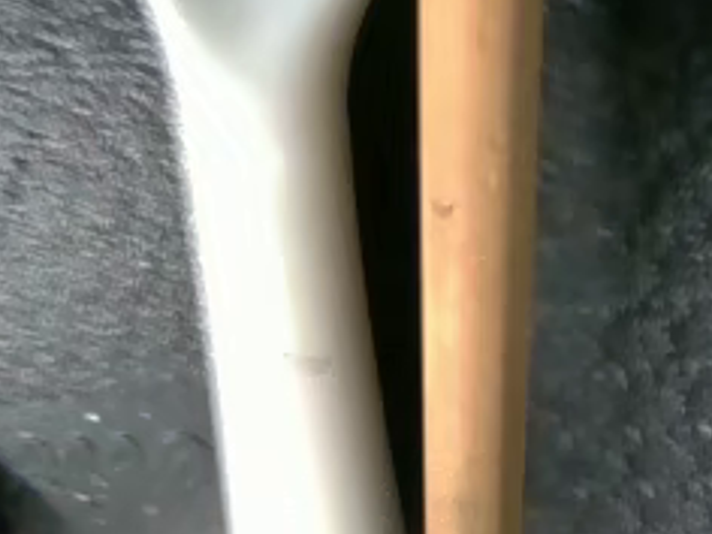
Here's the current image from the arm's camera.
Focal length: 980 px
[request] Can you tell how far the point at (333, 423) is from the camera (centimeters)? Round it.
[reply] Roughly 9 cm
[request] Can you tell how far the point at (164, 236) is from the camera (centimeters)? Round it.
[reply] Roughly 10 cm
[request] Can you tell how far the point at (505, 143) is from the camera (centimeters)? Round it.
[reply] Roughly 7 cm
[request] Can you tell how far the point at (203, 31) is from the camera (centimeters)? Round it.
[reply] Roughly 7 cm
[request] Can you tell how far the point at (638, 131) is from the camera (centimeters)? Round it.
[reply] Roughly 8 cm
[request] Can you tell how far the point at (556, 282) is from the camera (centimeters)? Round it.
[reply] Roughly 8 cm
